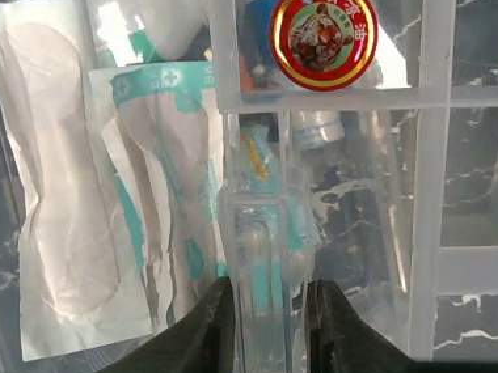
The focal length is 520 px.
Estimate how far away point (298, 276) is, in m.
0.141
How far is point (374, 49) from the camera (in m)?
0.121
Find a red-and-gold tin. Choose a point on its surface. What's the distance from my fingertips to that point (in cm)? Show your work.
Where the fingertips would meet: pixel (275, 286), depth ≈ 14.9 cm
Red-and-gold tin: pixel (325, 32), depth ≈ 12.0 cm
Forward = object depth - fingertip depth = 12.0 - 14.9 = -2.9 cm
Right of the fingertips ≈ 1.3 cm
Down from the fingertips ≈ -6.3 cm
Total distance = sqrt(forward^2 + right^2 + down^2) = sqrt((-2.9)^2 + 1.3^2 + (-6.3)^2) = 7.1 cm
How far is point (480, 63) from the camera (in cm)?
26.0
